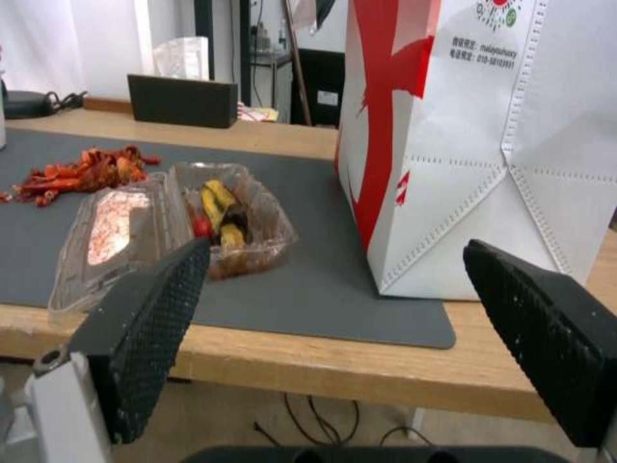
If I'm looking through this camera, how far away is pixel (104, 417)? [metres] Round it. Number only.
0.07

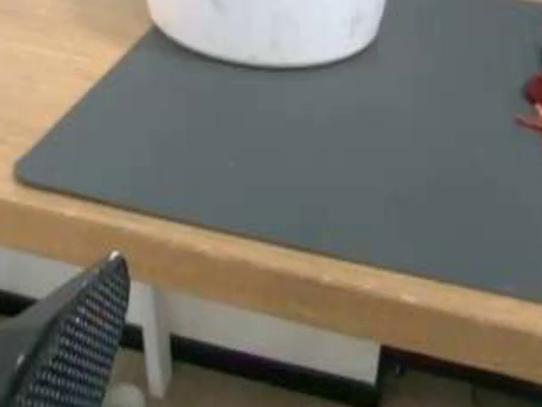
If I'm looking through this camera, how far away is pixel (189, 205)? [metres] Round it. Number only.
0.28

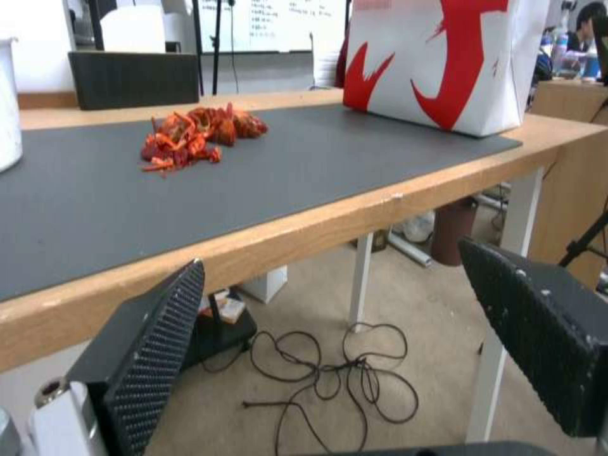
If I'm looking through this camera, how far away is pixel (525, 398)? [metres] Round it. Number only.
1.18

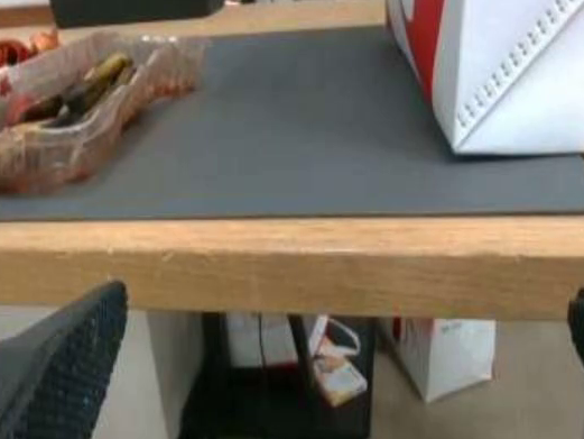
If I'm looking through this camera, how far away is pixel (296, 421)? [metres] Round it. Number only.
1.22

